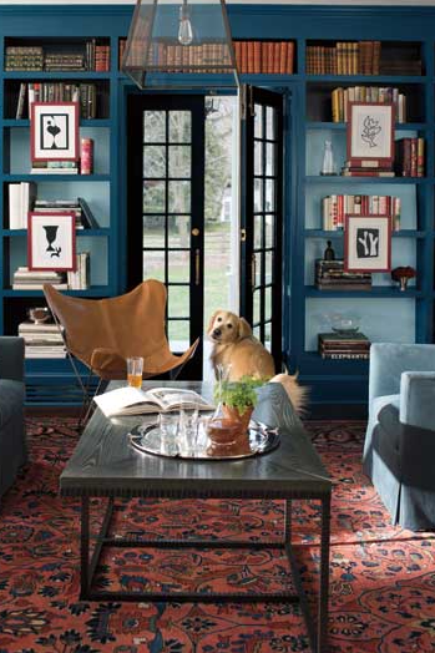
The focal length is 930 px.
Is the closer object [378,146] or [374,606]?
[374,606]

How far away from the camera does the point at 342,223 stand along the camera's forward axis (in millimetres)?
6450

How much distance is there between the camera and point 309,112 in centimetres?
661

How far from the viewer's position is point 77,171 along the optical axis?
636 cm

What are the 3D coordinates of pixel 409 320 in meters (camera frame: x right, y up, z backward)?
(1.39, 0.04, -6.76)

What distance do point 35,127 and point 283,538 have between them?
3.60 m

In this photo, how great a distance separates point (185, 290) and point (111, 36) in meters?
1.92

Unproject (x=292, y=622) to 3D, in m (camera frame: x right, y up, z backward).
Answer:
(0.24, -0.96, -3.02)

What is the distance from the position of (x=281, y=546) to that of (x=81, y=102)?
3.79 meters

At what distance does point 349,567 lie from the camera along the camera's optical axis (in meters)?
3.52

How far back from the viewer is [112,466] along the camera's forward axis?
9.62ft

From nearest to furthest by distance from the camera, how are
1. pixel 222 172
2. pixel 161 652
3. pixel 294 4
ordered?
pixel 161 652
pixel 294 4
pixel 222 172

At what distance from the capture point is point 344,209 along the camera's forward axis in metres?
6.41

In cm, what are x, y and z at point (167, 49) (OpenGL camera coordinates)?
(-18, 102, -342)

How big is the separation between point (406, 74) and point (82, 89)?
2.21 metres

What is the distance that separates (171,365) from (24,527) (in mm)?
1959

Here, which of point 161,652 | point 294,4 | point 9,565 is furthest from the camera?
point 294,4

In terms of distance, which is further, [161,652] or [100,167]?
[100,167]

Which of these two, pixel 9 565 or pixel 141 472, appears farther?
pixel 9 565

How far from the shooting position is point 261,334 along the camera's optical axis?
21.9 ft

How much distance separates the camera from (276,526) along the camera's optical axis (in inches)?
156

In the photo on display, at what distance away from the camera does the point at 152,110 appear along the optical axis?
678 cm

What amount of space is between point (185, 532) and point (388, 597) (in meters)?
0.95
